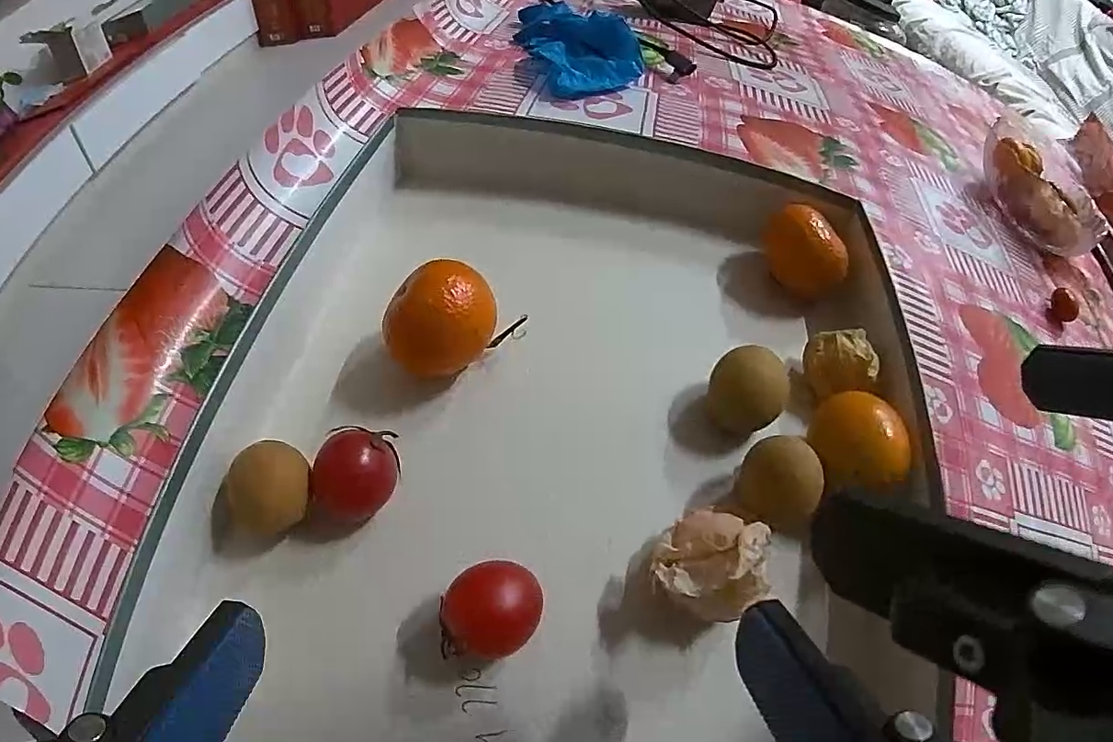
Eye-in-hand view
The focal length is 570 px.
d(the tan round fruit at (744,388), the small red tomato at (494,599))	9.4 cm
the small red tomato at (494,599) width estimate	2.3 cm
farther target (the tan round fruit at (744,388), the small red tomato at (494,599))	the tan round fruit
